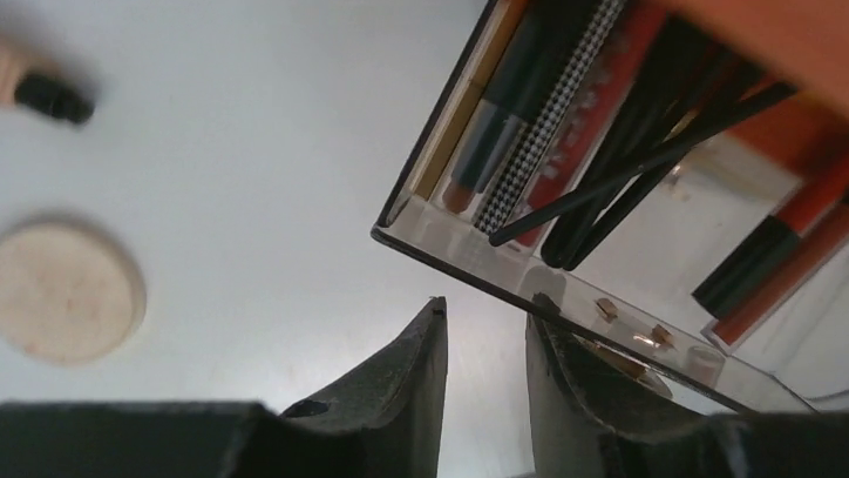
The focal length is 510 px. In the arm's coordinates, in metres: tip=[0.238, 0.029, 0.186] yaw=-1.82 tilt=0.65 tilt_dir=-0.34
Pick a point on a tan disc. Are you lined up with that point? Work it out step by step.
Tan disc: at (68, 291)
Going straight down, the gripper lands at: (468, 208)
Gap right in the image: about -0.245 m
Gap up in the image: about -0.046 m
Image right, in the arm's axes = (cos(yaw), sin(yaw)) = (cos(-1.82), sin(-1.82)) = (-0.247, -0.969)
Image up, in the arm's axes = (-sin(yaw), cos(yaw)) = (0.969, -0.247)
Move = gap right * image right + gap up * image up = -0.245 * (-0.247, -0.969) + (-0.046) * (0.969, -0.247) = (0.016, 0.249) m
New position = tip + move = (0.238, 0.029) + (0.016, 0.249) = (0.254, 0.278) m
Length of the move = sqrt(0.016^2 + 0.249^2) = 0.250 m
Lined up (within 0.02 m)? 0.250 >= 0.02, so no
